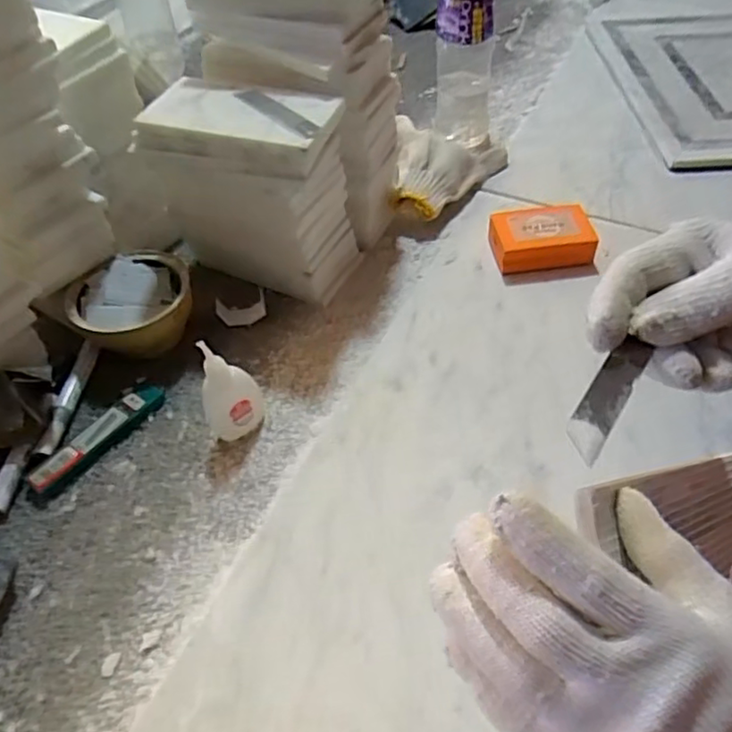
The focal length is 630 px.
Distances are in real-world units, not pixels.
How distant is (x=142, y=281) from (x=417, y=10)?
663mm

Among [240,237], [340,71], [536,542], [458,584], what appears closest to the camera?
[536,542]

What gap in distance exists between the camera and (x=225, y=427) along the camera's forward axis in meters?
0.497

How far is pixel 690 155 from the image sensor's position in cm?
68.5

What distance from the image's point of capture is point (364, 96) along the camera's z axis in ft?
1.725

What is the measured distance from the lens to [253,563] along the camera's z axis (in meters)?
0.434

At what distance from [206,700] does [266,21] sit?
19.39 inches

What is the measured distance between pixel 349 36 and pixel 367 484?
1.142 feet

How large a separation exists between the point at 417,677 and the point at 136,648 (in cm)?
17.9

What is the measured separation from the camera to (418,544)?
425 millimetres

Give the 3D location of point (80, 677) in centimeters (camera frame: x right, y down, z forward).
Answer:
(-17.3, 19.1, 40.0)

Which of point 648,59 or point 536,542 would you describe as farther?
point 648,59

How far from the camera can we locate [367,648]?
15.18 inches

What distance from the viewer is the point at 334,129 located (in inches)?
19.79

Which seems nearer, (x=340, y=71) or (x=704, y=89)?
(x=340, y=71)

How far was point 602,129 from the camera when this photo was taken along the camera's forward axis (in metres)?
0.733

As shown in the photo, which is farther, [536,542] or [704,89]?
[704,89]

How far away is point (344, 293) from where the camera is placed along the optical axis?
601 millimetres

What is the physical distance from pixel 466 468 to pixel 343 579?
12.0cm

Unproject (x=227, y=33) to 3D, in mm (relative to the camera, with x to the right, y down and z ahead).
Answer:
(-117, -283, 547)

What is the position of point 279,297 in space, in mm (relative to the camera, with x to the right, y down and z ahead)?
(-82, -66, 611)

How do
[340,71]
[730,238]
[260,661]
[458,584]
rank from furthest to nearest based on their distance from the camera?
[340,71] → [260,661] → [730,238] → [458,584]
